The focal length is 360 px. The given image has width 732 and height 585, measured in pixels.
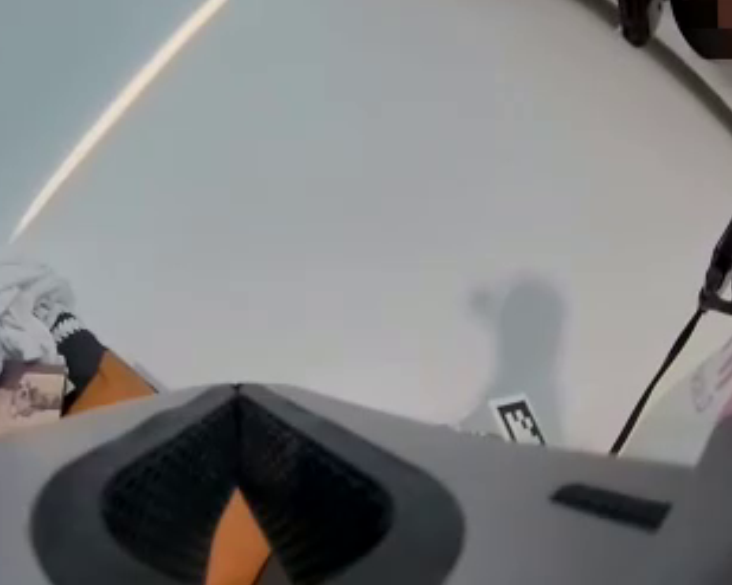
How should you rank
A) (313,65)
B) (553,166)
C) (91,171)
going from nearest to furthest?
(91,171) < (313,65) < (553,166)

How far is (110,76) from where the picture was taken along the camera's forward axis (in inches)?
29.54

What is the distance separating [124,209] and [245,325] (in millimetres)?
440

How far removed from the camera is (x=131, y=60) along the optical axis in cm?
77.0

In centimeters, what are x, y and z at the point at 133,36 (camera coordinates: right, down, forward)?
(-68.8, -81.3, 77.4)

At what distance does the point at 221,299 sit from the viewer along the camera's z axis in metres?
0.798

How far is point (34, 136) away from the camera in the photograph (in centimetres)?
68.0

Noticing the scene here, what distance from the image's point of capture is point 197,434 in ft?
0.287

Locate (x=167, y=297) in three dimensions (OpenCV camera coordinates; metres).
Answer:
(-0.462, 0.026, 0.765)

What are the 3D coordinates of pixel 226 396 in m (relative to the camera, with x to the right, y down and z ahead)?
(-0.039, 0.032, 0.101)

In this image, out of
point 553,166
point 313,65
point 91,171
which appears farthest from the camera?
point 553,166

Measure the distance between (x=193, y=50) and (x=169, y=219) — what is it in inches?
21.80

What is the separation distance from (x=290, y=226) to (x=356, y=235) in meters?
0.165

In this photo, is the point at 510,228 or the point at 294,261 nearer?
the point at 294,261

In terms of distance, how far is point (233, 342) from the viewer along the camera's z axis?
79.8cm

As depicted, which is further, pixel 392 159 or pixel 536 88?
pixel 536 88

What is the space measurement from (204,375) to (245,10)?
110.6 cm

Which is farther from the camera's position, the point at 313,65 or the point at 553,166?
the point at 553,166

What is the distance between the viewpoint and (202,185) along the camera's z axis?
2.637 ft

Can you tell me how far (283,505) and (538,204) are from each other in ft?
3.605

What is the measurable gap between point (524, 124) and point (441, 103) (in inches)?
10.78

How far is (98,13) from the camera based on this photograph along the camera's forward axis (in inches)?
29.32

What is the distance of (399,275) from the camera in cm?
90.6
